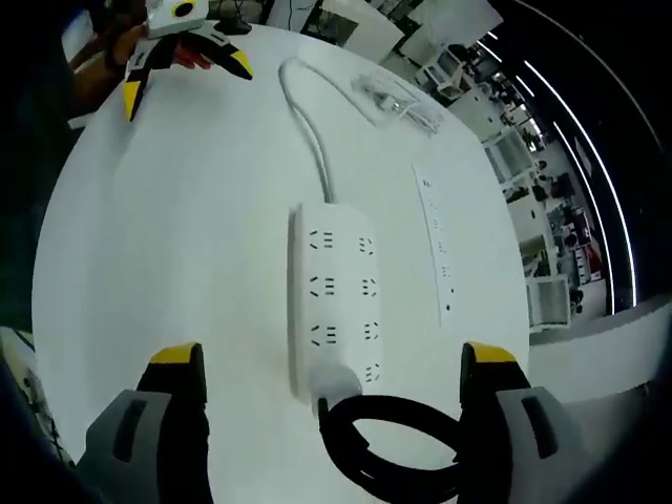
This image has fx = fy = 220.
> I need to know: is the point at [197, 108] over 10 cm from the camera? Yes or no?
Yes
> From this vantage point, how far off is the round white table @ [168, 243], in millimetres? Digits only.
173
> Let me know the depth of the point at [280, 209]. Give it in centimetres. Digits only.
23.8
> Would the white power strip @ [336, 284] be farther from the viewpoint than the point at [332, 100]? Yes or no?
No
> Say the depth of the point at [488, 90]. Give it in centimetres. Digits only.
249.8
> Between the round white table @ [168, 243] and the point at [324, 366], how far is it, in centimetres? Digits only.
18.8
